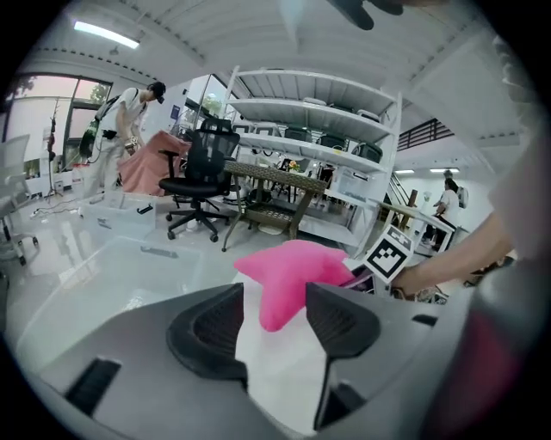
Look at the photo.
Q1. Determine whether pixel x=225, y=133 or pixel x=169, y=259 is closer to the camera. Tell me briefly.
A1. Pixel x=169, y=259 is closer.

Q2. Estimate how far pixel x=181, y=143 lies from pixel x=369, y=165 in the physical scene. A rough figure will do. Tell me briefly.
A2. roughly 190cm

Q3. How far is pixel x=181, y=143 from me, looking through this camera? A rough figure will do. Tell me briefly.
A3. Maybe 104cm.

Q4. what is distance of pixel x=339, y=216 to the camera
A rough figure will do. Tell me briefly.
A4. Its depth is about 193cm.

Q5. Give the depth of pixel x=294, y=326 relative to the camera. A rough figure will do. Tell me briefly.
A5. It's about 35cm away.

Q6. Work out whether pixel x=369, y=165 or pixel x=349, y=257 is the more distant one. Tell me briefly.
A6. That's pixel x=349, y=257.

